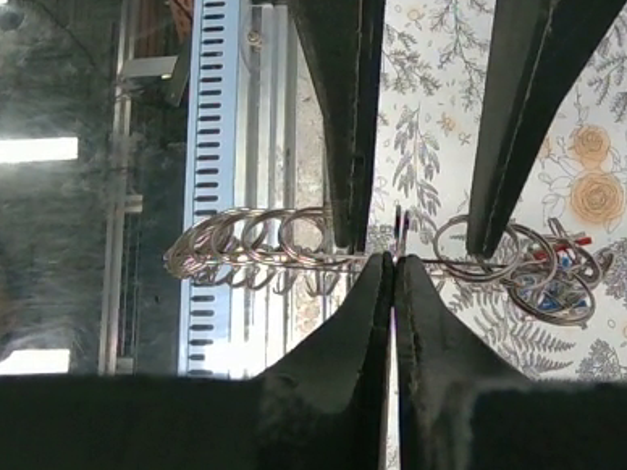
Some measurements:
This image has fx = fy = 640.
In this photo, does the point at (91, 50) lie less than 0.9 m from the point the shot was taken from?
yes

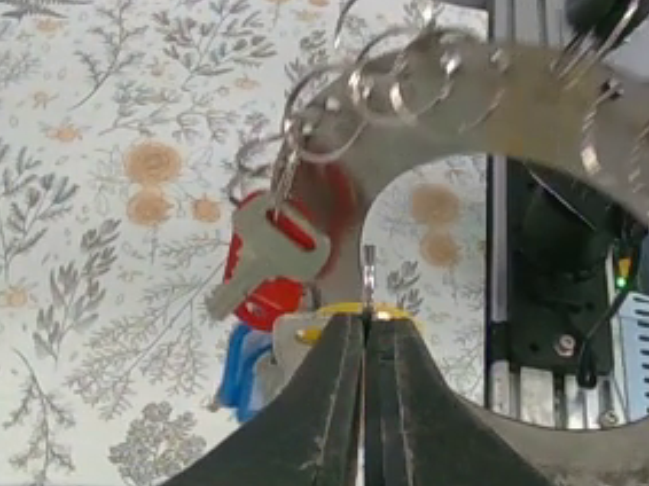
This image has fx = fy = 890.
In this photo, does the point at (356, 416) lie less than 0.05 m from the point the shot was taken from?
no

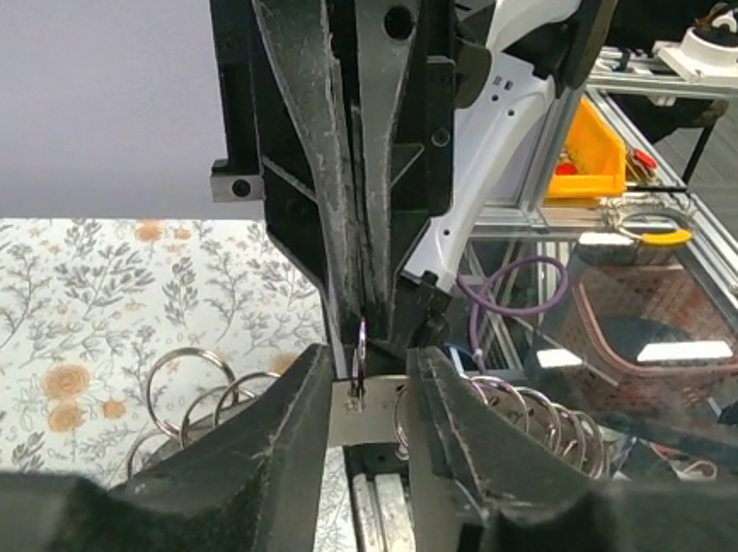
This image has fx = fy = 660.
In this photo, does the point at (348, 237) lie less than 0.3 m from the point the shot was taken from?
yes

